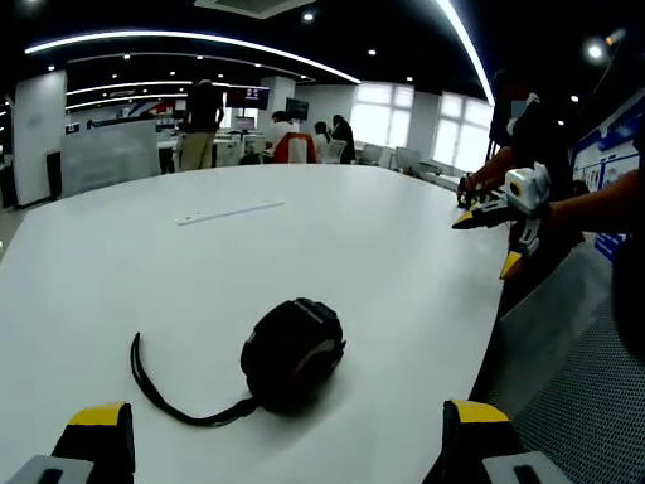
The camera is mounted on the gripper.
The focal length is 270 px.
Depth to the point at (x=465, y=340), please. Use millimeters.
About 310 millimeters.

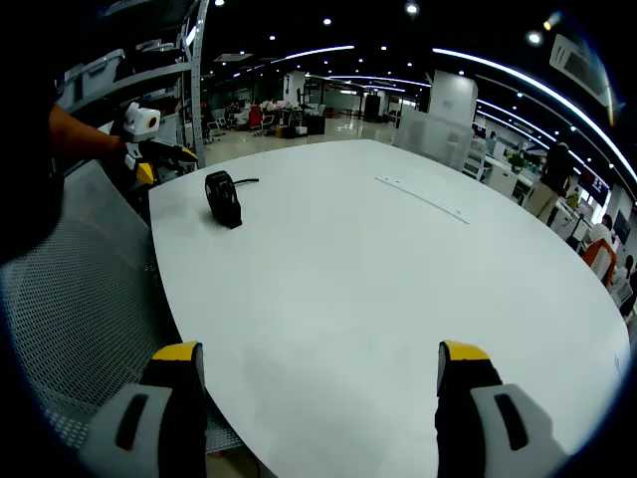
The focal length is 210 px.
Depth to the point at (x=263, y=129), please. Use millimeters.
About 4347 millimeters.

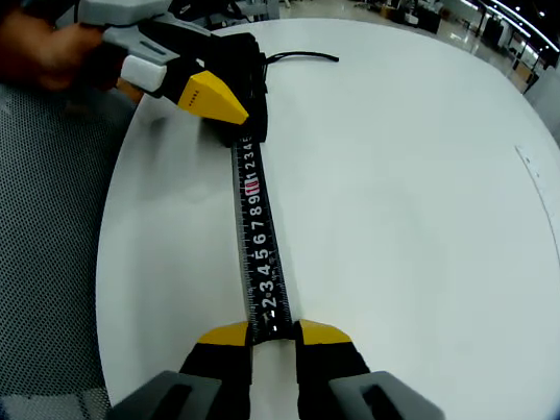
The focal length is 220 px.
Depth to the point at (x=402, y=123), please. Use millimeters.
About 199 millimeters.

